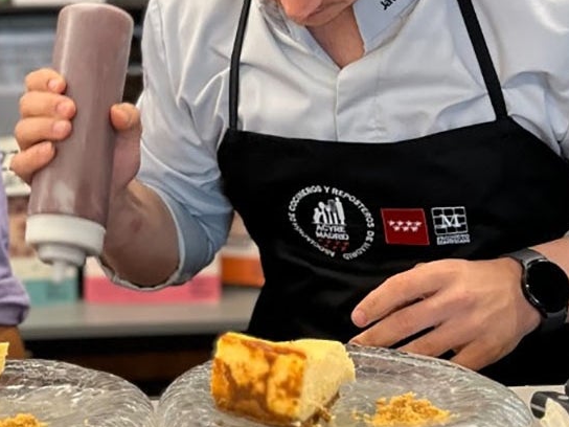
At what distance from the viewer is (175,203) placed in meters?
1.99

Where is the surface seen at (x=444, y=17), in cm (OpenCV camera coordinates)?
(23, -28, 184)

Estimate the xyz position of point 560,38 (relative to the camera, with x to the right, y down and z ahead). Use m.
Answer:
(0.39, -0.25, 1.82)

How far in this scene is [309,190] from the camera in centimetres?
185

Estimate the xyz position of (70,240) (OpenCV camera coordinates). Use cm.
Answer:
(-22, 3, 128)

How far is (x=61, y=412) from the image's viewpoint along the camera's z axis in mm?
1302

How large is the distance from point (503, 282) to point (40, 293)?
1.63 m

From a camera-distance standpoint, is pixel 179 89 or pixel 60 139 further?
pixel 179 89

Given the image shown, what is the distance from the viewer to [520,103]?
72.9 inches

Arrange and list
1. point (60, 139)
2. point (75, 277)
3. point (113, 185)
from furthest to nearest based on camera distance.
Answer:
point (75, 277) → point (113, 185) → point (60, 139)

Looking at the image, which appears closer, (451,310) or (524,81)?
(451,310)

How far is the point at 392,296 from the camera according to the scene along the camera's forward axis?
151 cm

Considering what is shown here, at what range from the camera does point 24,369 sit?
142 centimetres

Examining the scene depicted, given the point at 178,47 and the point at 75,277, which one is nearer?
the point at 178,47

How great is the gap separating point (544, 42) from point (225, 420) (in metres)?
0.83

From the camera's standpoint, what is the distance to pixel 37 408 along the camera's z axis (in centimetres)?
132

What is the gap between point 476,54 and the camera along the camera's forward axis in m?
1.85

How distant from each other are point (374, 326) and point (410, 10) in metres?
0.51

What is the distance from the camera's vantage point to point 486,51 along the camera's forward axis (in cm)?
184

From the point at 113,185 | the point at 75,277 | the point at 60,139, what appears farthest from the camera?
the point at 75,277

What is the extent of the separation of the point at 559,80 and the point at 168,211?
0.61 meters

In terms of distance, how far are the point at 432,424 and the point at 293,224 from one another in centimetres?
67

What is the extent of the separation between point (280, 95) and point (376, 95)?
0.14 m
